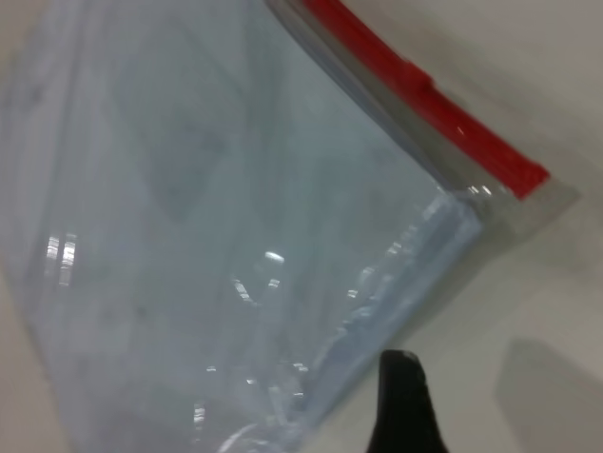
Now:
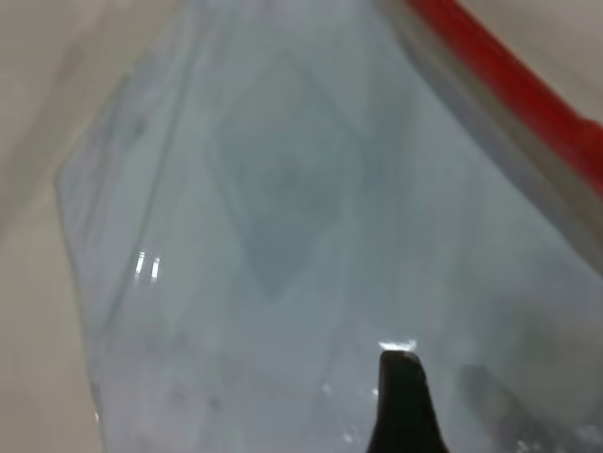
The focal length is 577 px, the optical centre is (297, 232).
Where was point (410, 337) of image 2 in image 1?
[294, 230]
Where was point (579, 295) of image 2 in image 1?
[400, 178]
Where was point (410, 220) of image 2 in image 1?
[285, 144]
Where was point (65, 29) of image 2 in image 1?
out of view
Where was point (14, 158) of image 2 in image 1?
out of view
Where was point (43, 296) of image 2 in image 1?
out of view
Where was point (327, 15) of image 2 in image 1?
out of view
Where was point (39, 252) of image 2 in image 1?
out of view
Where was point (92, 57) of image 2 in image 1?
out of view
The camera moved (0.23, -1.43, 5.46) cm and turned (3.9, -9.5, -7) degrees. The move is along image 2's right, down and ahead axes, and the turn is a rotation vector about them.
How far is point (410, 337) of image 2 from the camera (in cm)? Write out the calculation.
Match in image 1: (294, 230)
Lens distortion: small
Without the rotation = (294, 230) rotated by (-3.9, 9.5, 7) degrees = (388, 275)
Shift in y = 275 - 337 = -62 px
Pixels from centre = 275 - 232 = 43 px
Depth = (focal length * move down - pixels from centre * move ahead) / shift = (577 * (-1.43) - 43 * 5.46) / (-62) = (-825.11 - 234.78) / (-62) = -1059.89 / (-62) = 17.1 cm
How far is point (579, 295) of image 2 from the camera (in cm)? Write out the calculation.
Match in image 1: (400, 178)
Lens distortion: small
Without the rotation = (400, 178) rotated by (-3.9, 9.5, 7) degrees = (506, 235)
Shift in x = 506 - 579 = -73 px
Pixels from centre = 506 - 297 = 209 px
Depth = (focal length * move right - pixels from centre * move ahead) / shift = (577 * 0.23 - 209 * 5.46) / (-73) = (132.71 - 1141.14) / (-73) = -1008.43 / (-73) = 13.8 cm
